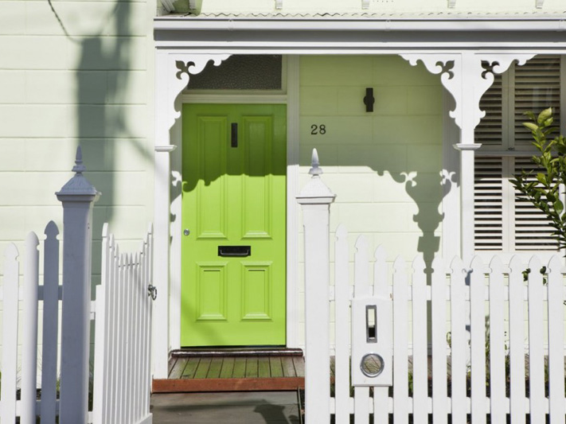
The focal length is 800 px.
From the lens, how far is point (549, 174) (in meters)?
5.72

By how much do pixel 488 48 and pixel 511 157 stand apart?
4.18ft

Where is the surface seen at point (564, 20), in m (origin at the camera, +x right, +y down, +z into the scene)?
(2.26, -1.55, 6.46)

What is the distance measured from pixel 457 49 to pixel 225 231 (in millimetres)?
2610

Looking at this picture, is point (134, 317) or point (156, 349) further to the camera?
point (156, 349)

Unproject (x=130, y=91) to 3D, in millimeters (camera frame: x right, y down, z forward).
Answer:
(-1247, -993, 6538)

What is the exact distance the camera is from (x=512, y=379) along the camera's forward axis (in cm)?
411

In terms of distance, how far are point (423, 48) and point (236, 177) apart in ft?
6.75

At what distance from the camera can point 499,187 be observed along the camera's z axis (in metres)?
7.47

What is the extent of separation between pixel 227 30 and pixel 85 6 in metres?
1.20

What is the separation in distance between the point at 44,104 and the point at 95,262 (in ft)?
4.45

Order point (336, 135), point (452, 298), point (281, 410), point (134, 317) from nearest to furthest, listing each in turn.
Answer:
point (452, 298)
point (134, 317)
point (281, 410)
point (336, 135)

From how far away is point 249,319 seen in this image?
292 inches

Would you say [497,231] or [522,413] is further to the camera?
[497,231]

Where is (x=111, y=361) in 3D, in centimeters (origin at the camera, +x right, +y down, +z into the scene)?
(-91, 80, 426)

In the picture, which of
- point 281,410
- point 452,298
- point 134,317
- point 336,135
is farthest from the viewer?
point 336,135

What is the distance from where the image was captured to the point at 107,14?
6.54 metres

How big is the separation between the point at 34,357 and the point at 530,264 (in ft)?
8.79

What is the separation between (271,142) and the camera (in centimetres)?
740

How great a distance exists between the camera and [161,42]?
6.44m

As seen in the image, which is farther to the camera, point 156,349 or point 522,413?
point 156,349

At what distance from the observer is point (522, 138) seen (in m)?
7.42

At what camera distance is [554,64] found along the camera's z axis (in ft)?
24.5
